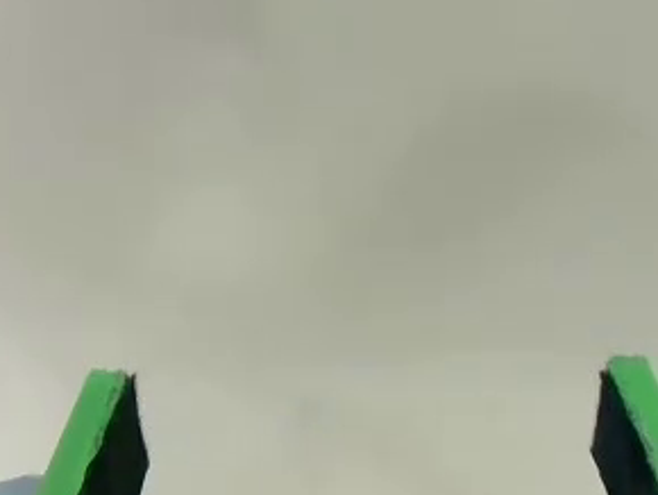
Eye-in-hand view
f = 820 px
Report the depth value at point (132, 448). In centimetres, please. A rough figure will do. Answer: Approx. 13cm.
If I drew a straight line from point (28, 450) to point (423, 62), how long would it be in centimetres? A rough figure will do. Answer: Approx. 34cm.
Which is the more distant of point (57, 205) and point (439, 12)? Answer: Point (57, 205).
